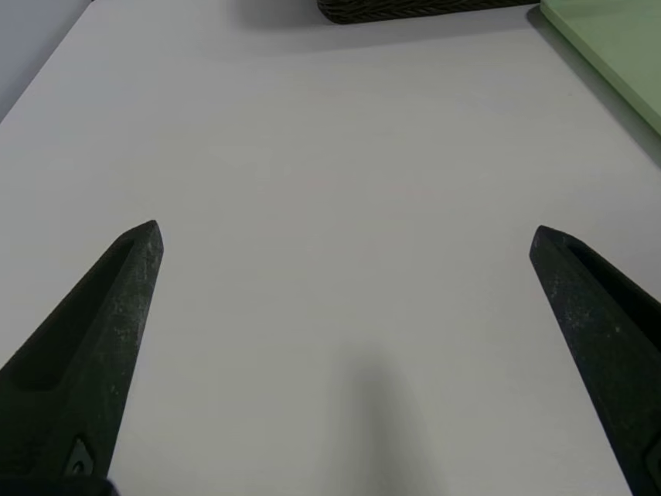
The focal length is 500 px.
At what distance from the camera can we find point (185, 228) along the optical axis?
262 millimetres

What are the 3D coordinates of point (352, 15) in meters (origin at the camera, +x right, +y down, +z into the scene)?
(0.019, -0.198, 0.427)

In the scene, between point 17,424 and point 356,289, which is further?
point 356,289

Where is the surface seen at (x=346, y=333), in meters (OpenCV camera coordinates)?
(0.007, 0.036, 0.209)

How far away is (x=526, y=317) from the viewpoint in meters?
0.209

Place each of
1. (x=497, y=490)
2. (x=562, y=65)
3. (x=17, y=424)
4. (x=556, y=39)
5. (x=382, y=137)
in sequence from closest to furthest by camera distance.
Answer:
(x=17, y=424), (x=497, y=490), (x=382, y=137), (x=562, y=65), (x=556, y=39)

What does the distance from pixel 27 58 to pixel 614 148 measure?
0.457m

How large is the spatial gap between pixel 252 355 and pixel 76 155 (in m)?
0.206

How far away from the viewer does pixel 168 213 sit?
0.271 m

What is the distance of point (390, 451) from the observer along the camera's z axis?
17.3cm

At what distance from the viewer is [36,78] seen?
0.409 meters

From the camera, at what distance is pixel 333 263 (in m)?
0.237

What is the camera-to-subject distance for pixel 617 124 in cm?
30.0

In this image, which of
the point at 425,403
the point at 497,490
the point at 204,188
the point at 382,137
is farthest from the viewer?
the point at 382,137

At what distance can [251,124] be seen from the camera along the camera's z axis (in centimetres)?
33.0

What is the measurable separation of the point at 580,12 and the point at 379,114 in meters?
0.215

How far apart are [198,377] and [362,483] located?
7.7 centimetres

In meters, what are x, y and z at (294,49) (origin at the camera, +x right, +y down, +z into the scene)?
(-0.029, -0.161, 0.405)

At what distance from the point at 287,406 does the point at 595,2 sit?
423 millimetres

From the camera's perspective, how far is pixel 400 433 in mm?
177

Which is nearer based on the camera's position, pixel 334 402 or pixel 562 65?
pixel 334 402

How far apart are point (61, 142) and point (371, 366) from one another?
26.9 cm
